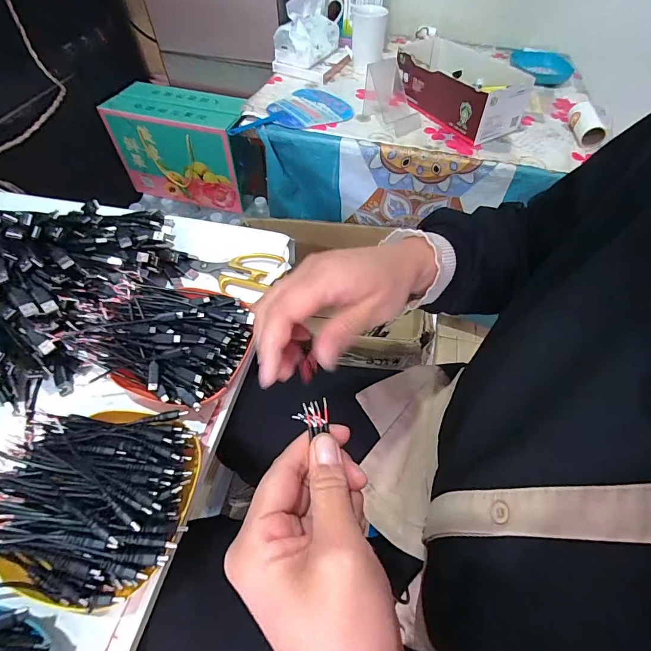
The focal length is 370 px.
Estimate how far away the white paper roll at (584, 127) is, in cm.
72.6
